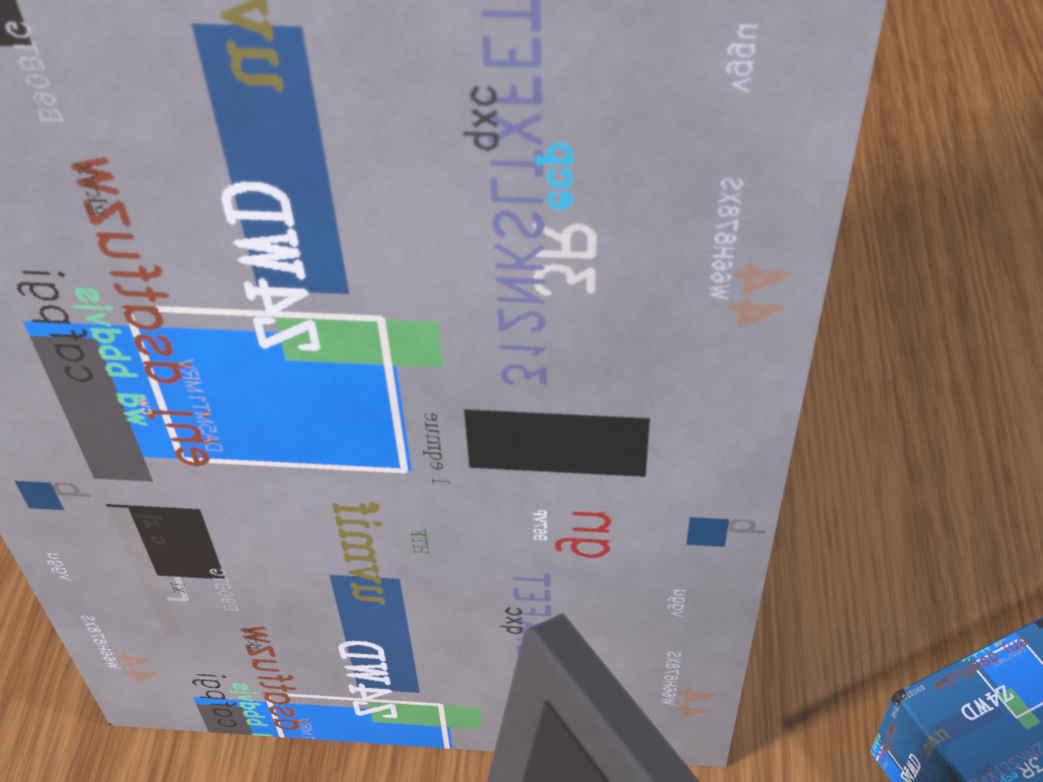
The spot at column 969, row 765 sits 35.7 cm from the camera.
The range from the camera to the spot at column 40, row 185 is 24.2 cm.
The distance from the camera to the spot at column 576, row 648 is 21.1 cm.
From the spot at column 969, row 765 to the spot at column 576, row 648 it is 19.6 cm.
The spot at column 410, row 606 sits 34.3 cm from the camera.
